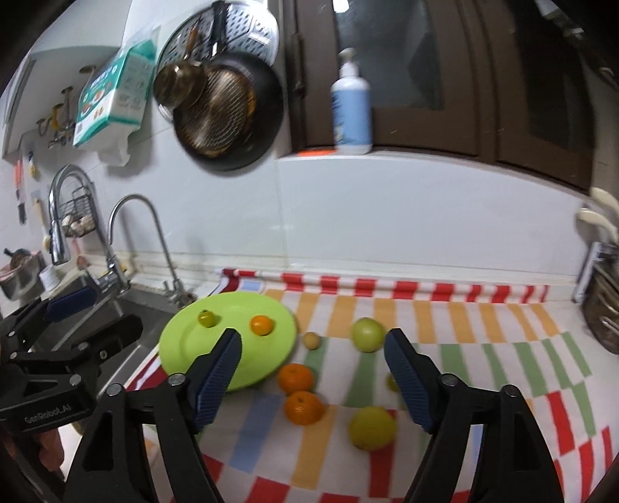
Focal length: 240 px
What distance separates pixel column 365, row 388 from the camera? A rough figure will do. 26 centimetres
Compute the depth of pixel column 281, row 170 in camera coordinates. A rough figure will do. 37 centimetres
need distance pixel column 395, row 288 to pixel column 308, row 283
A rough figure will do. 16 centimetres
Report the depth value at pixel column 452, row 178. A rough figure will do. 31 centimetres
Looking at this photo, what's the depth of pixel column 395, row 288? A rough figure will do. 40 centimetres
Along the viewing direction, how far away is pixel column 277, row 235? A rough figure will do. 44 centimetres
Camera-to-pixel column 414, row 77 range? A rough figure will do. 30 centimetres
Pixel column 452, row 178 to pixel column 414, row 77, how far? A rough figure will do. 21 centimetres
